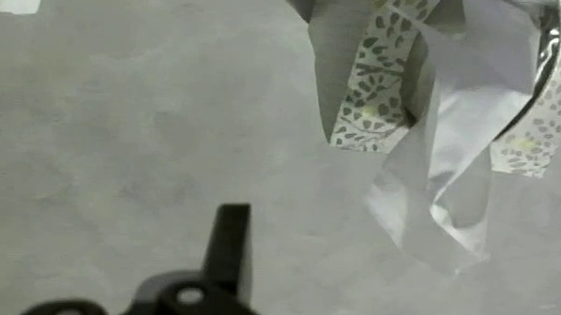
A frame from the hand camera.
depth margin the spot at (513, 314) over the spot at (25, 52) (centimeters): 15.3
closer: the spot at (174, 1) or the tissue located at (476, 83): tissue located at (476, 83)
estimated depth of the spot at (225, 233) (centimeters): 14.0
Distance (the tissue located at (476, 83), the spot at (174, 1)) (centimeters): 24.3
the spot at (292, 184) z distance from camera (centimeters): 51.1
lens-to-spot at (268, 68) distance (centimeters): 45.5
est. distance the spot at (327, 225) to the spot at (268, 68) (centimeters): 14.5
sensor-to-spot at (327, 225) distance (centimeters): 53.6
